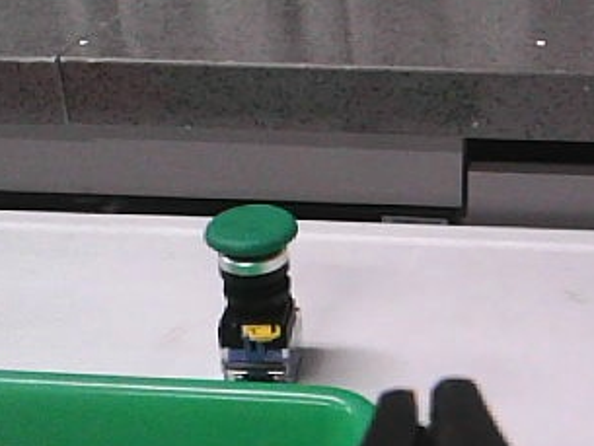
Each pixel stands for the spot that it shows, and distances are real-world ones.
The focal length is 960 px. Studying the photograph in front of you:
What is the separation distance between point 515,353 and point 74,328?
0.700 feet

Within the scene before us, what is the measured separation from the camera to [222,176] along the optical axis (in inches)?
22.73

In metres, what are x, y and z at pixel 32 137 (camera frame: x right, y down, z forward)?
(-0.153, -0.050, 0.586)

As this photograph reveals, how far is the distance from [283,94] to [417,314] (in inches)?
5.66

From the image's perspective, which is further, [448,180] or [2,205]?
[2,205]

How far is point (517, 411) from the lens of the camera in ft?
1.317

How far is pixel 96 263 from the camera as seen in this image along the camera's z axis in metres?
0.543

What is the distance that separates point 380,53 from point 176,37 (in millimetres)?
126

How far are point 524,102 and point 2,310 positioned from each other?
287 millimetres

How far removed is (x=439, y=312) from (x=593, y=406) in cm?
9.7

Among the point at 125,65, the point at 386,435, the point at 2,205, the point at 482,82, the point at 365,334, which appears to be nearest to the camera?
the point at 386,435

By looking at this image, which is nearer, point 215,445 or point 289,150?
point 215,445

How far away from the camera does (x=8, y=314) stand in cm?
50.3

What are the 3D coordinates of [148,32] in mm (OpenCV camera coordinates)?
(-88, -115, 590)

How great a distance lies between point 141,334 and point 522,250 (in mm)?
206

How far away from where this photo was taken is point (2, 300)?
515mm

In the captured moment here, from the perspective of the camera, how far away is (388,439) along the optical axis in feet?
0.321

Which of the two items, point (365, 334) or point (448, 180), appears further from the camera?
point (448, 180)

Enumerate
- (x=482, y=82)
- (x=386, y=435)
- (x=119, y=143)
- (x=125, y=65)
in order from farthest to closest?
(x=119, y=143)
(x=125, y=65)
(x=482, y=82)
(x=386, y=435)

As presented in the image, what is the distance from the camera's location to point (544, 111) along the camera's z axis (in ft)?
1.631

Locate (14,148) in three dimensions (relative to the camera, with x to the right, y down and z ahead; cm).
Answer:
(-16.5, -4.4, 59.4)

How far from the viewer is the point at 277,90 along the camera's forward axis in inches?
20.69

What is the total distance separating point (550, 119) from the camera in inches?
19.60
